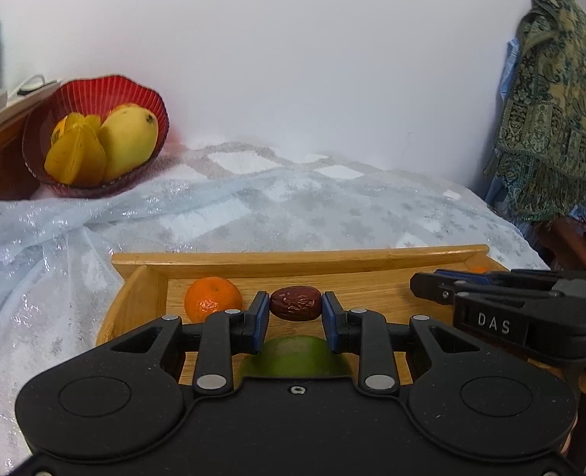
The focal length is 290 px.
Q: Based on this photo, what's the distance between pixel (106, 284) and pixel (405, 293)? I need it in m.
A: 0.250
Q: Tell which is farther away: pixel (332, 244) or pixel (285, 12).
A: pixel (285, 12)
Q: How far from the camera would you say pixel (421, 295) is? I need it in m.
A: 0.198
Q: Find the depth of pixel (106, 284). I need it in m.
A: 0.191
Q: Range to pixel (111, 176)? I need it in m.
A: 0.285
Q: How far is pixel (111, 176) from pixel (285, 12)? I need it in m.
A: 0.368
